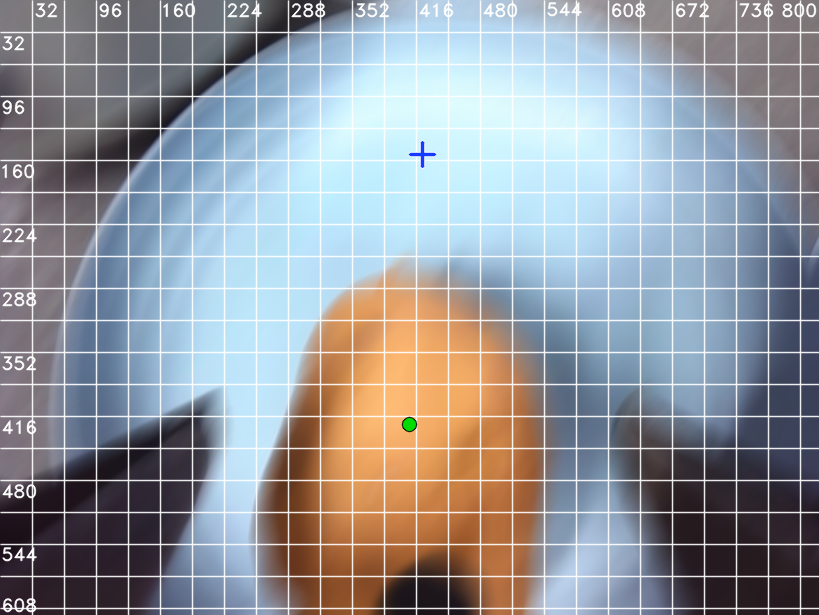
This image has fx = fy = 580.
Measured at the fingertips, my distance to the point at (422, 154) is 3.5 inches.
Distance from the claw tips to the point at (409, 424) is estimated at 0.8 inches.
